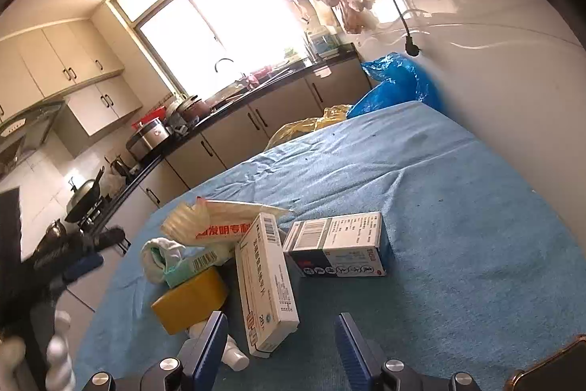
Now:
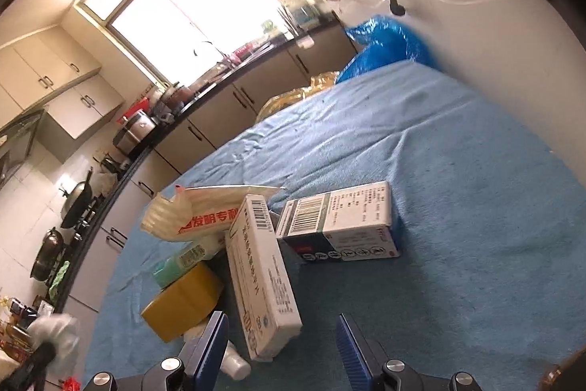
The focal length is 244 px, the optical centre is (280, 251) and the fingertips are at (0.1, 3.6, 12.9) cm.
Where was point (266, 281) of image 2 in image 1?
[272, 284]
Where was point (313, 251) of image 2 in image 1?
[312, 266]
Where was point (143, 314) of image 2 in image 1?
[153, 307]
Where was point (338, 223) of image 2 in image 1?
[336, 243]
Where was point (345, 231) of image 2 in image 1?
[341, 250]
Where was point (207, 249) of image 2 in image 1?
[219, 256]
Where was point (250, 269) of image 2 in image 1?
[258, 275]
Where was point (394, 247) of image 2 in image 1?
[381, 267]
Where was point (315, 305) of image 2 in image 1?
[311, 311]
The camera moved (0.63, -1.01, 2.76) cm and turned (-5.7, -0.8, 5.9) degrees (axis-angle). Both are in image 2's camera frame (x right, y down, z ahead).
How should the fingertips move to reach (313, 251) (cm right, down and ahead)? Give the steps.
In image 1: (312, 266)
Lens distortion: small
With the camera's turn undone = (312, 266) rotated by (5.7, 0.8, -5.9) degrees = (316, 238)
Disparity in y = 238 − 251 = -13 px
Pixels from centre = 238 − 251 = -13 px
Depth = (focal length × move down − pixels from centre × move ahead) ÷ disparity = (244 × (-1.01) − (-13) × 2.76) ÷ (-13) = (-246.44 − (-35.88)) ÷ (-13) = -210.56 ÷ (-13) = 16.2 cm
Right of the camera = (x − centre x) × depth ÷ focal length = (313 − 280) × 16.2 ÷ 244 = 2.2 cm
Down from the camera = (y − centre y) × depth ÷ focal length = (251 − 251) × 16.2 ÷ 244 = 0.0 cm
From the fingertips = (right, down, depth) − fingertips = (2.2, 0.0, 16.2) − (0.1, 3.6, 12.9) = (2.1, -3.6, 3.3) cm
Between the fingers? no
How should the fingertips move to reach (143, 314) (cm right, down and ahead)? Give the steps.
In image 1: (153, 307)
Lens distortion: too large to triangulate
Depth by eye ≈ 17.2 cm
Right of the camera ≈ -11.2 cm
Down from the camera ≈ 5.1 cm
From the fingertips = (right, down, depth) − fingertips = (-11.2, 5.1, 17.2) − (0.1, 3.6, 12.9) = (-11.3, 1.5, 4.3) cm
Between the fingers? no
